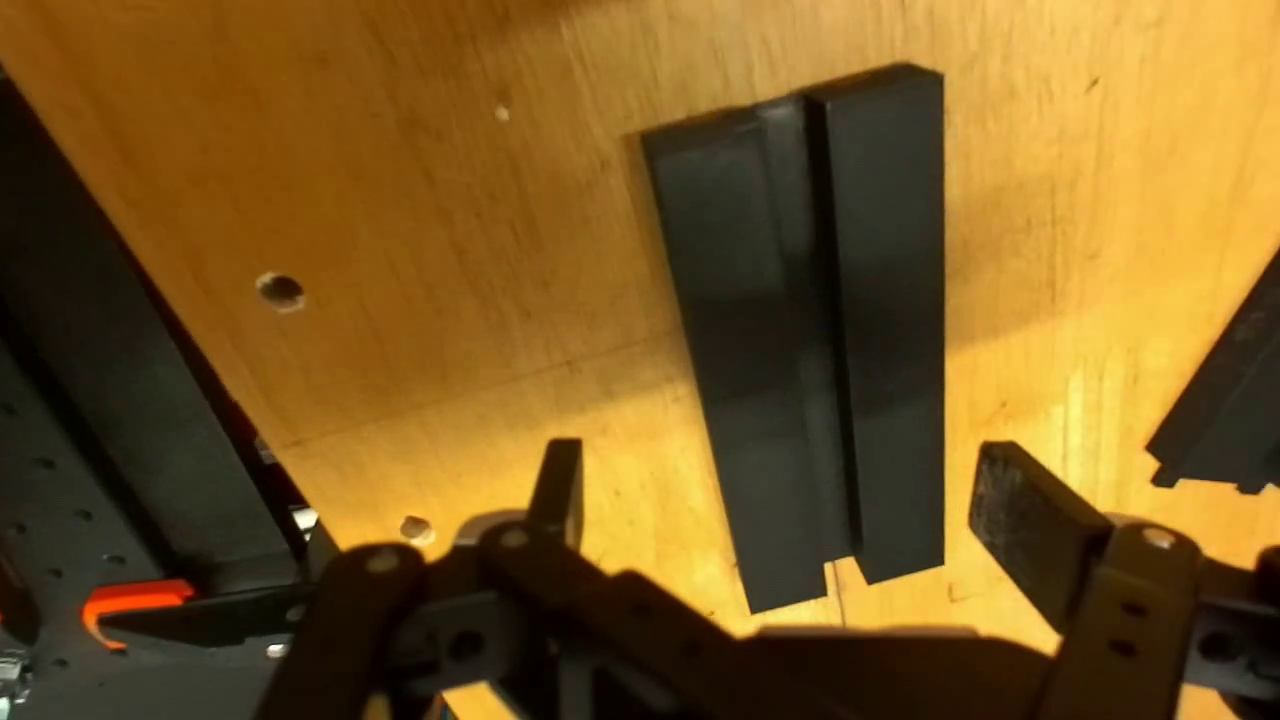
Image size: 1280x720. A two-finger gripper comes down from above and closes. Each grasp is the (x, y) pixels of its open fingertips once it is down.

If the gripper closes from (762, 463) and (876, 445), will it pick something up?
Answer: No

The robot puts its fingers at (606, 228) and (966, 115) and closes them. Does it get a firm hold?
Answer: No

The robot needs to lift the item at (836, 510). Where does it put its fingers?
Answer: [[660, 425], [962, 343]]

